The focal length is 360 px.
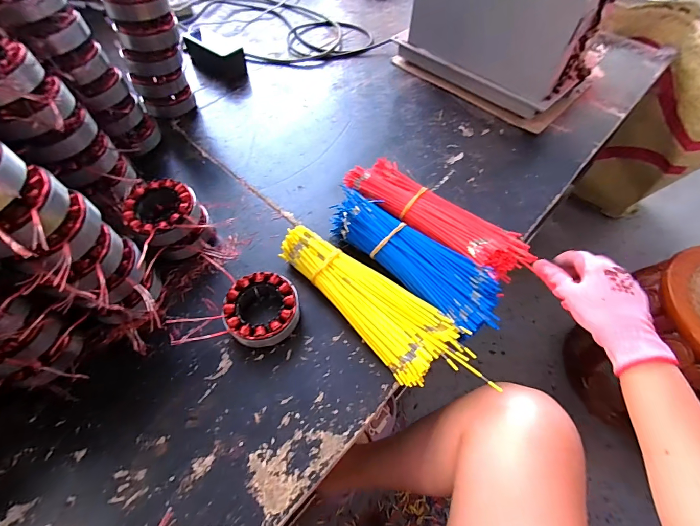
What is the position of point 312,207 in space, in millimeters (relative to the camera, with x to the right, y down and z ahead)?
(-58, -84, 547)

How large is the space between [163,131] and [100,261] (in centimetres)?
35.4

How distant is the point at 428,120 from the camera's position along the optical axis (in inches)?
26.28

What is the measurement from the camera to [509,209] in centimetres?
55.1

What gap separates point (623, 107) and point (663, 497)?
678 mm

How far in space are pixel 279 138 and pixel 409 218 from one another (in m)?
0.29

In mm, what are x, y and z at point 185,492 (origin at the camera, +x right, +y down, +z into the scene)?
(-161, 225, 349)

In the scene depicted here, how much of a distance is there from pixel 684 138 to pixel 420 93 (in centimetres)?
73.2

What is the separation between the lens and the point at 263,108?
68.2 cm

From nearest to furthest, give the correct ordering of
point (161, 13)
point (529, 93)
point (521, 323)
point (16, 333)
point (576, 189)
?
point (16, 333) → point (161, 13) → point (529, 93) → point (521, 323) → point (576, 189)

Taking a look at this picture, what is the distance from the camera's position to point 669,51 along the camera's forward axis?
80.3 centimetres

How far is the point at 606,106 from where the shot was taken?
68.8 cm

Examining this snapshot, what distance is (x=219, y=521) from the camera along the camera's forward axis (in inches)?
13.18

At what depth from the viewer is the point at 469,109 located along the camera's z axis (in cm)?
67.9

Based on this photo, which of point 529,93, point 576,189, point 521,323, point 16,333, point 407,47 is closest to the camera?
point 16,333

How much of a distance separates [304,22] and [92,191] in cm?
66.3

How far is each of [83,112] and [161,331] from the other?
0.29 m

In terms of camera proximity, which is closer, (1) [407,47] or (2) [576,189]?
(1) [407,47]

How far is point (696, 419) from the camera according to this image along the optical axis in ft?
0.99

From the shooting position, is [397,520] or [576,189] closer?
[397,520]

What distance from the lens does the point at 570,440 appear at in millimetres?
377

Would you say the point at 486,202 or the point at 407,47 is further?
the point at 407,47

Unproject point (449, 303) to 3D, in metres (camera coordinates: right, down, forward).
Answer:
(0.120, 0.048, 0.429)
